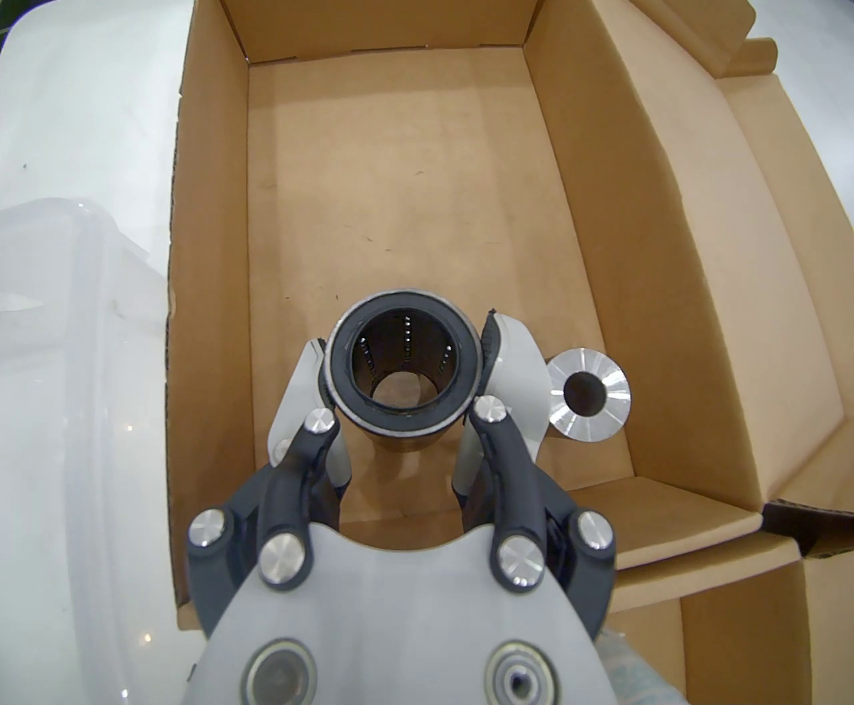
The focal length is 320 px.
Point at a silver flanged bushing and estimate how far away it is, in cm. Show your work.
Position in the image: (587, 396)
Endpoints: (588, 349), (591, 441)
Size in pixels = sqrt((591 - 588)**2 + (441 - 349)**2) = 92 px
Actual size ~ 3.8 cm
Distance = focal length * actual size / size in pixels = 320 * 3.8 / 92 = 13.2 cm
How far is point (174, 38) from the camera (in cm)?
22.7
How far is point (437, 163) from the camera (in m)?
0.206
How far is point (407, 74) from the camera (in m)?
0.219
